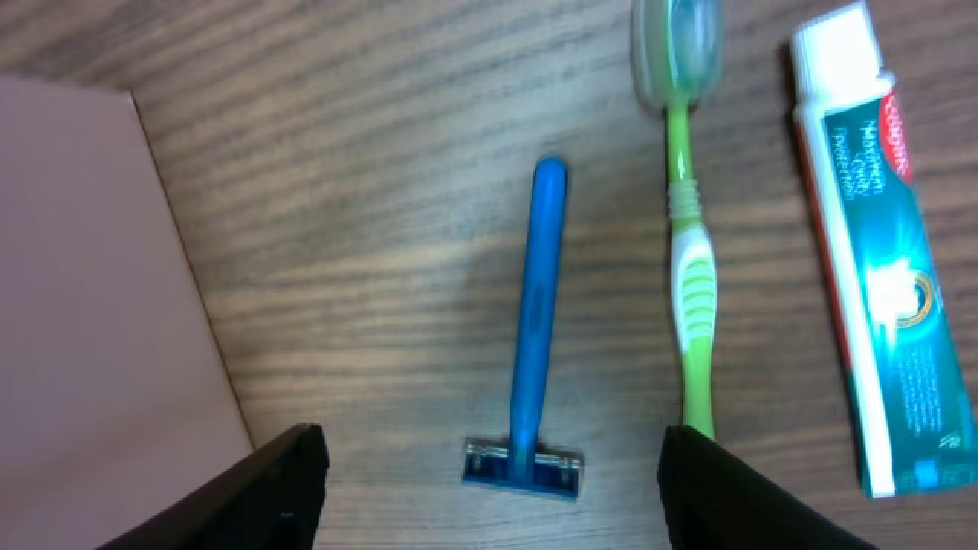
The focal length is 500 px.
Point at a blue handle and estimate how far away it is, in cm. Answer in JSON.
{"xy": [541, 265], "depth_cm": 15.4}
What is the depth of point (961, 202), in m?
0.140
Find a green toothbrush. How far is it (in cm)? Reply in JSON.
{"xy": [677, 29], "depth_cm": 12.5}
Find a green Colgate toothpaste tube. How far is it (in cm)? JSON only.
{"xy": [894, 330], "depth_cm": 13.6}
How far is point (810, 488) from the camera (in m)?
0.165
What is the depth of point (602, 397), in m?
0.170
